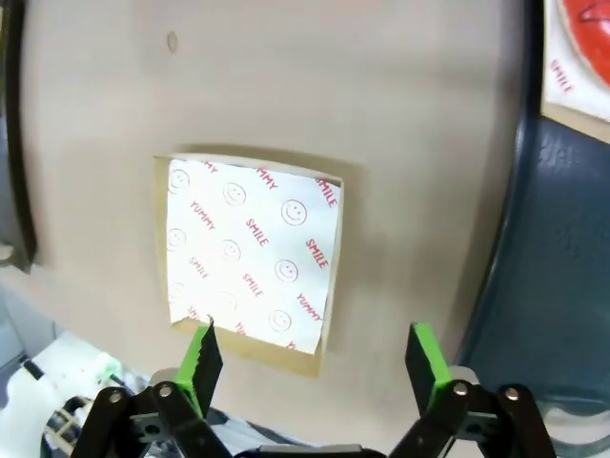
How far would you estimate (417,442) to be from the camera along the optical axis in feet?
0.228

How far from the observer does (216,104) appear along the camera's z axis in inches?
8.31

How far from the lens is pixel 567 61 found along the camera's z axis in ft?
0.379

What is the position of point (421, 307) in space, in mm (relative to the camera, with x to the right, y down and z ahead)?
(73, 46, 214)

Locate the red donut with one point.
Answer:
[586,19]

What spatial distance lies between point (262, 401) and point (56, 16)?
43.9cm

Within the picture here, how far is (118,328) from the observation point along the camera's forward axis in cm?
34.6

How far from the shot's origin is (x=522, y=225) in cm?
17.3

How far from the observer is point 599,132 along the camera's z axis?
117mm

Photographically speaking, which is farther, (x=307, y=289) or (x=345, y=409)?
(x=345, y=409)

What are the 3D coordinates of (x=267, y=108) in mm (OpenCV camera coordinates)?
(-26, -79, 202)

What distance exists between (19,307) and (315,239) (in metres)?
3.683

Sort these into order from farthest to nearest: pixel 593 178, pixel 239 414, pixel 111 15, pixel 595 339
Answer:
pixel 239 414, pixel 111 15, pixel 595 339, pixel 593 178

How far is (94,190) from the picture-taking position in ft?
0.919

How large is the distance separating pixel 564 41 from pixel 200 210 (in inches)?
9.54

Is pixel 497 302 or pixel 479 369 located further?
pixel 479 369

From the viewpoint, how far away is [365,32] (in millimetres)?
166

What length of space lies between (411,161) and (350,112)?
1.74 inches
